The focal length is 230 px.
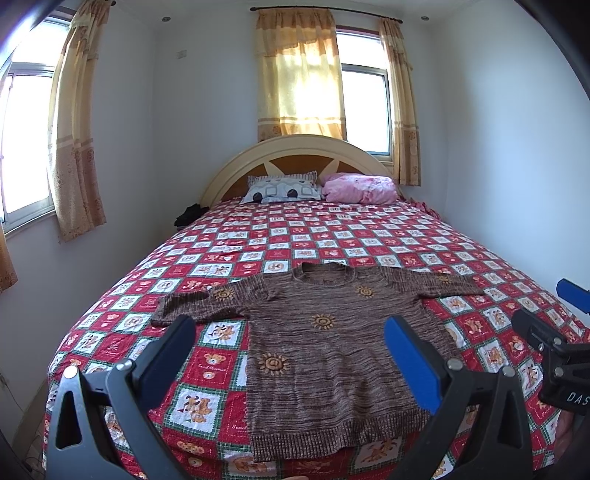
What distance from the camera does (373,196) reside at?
5.052 ft

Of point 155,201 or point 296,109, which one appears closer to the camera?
point 296,109

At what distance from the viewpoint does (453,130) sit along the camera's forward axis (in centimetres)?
160.1

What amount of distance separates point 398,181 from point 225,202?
160.2 centimetres

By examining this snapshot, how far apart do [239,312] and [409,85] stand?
2379 millimetres

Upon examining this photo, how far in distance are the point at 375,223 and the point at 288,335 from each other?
2.872 feet

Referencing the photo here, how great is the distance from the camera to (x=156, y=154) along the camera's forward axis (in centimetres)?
189.3

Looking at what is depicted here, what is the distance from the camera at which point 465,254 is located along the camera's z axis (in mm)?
719

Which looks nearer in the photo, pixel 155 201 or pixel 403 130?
pixel 403 130

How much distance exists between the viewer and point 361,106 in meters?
1.76

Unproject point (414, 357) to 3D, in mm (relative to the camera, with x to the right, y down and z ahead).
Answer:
(51, 43, 74)

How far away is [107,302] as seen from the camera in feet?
1.76

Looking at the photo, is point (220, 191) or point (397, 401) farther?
point (220, 191)

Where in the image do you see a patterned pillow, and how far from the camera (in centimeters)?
[284, 188], 170.2 centimeters

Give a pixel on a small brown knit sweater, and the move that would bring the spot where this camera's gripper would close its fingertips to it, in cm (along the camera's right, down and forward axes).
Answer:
(332, 354), offset (8.0, 15.1, 24.2)

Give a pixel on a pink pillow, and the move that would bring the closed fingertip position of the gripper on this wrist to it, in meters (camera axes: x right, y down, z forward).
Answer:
[357,184], offset (0.528, -0.540, 1.466)

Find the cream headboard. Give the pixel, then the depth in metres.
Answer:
(306, 151), 1.839 metres

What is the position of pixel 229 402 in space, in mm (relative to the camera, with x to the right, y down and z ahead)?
(-92, 238, 290)

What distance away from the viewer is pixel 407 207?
4.863ft

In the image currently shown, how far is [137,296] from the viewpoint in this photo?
1.849 ft

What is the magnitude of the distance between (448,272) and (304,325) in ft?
1.77
